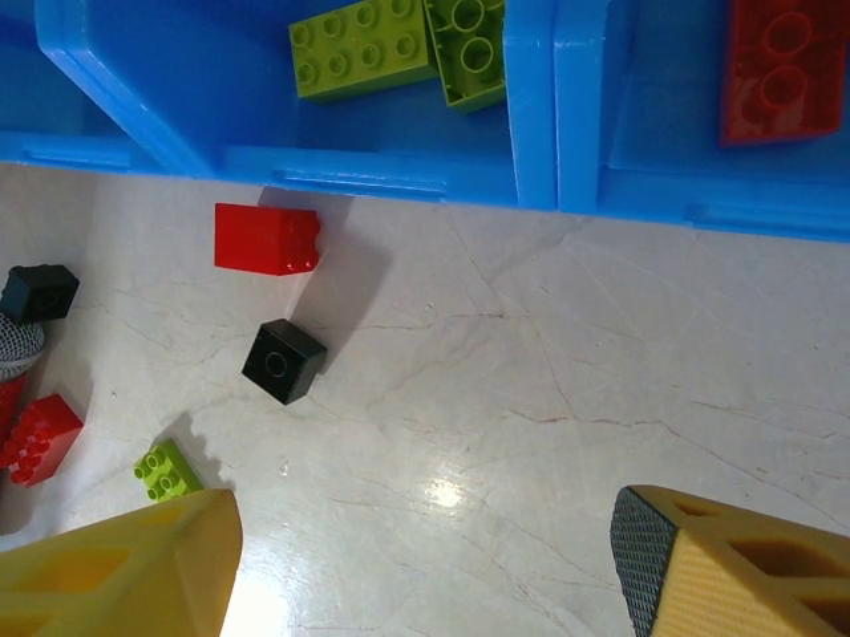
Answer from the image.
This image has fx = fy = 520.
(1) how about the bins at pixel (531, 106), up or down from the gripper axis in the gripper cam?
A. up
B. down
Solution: A.
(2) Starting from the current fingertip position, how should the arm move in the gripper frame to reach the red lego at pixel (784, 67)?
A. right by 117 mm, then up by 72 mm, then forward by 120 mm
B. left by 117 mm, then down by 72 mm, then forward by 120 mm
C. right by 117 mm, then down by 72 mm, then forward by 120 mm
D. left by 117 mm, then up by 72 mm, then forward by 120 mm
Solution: A.
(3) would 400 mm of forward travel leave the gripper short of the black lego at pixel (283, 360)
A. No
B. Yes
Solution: A.
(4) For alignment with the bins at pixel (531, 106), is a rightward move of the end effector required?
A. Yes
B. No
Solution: A.
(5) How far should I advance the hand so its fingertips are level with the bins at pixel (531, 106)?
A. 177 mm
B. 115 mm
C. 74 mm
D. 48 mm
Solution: C.
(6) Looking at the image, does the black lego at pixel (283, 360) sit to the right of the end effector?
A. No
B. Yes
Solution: A.
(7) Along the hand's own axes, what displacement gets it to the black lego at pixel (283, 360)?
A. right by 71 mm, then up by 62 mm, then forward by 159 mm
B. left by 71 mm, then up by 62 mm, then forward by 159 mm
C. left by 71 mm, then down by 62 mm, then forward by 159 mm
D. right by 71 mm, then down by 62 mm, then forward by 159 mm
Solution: C.
